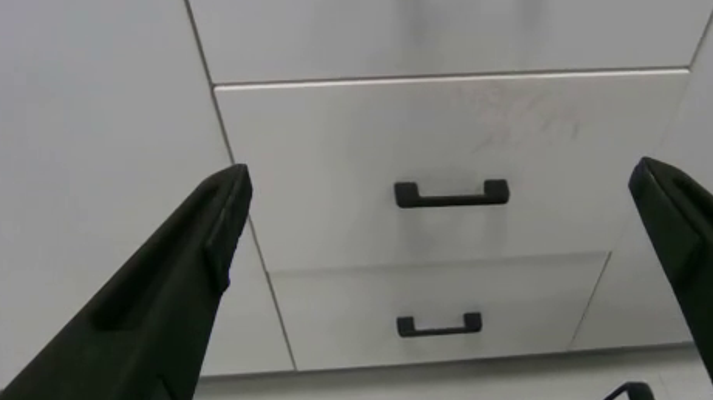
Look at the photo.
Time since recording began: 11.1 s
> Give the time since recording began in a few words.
11.1 s
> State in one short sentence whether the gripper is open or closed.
The gripper is open.
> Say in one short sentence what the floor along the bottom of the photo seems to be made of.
The floor seems to be made of pale tiles.
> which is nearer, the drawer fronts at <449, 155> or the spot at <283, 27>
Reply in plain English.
That would be the spot at <283, 27>.
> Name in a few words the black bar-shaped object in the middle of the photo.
a drawer handle
